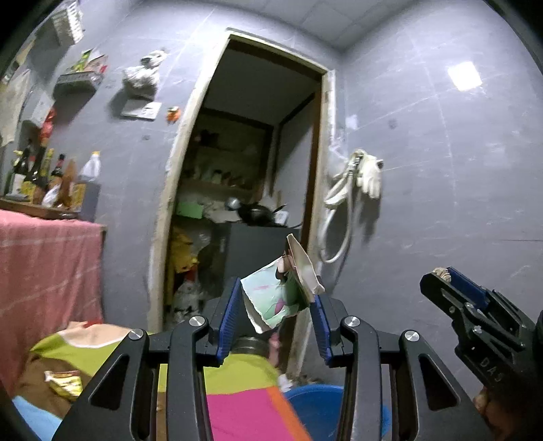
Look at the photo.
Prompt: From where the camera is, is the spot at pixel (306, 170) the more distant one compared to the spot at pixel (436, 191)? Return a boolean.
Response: True

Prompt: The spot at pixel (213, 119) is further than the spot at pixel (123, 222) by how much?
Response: Something like 1.383 m.

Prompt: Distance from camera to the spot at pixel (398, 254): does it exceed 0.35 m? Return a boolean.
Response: True

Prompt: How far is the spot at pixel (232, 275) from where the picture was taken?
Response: It's roughly 1.186 m from the lens.

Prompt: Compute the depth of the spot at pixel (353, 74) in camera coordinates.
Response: Estimated at 1.023 m.

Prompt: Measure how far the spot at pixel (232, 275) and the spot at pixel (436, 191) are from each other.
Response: Looks like 1.104 m.

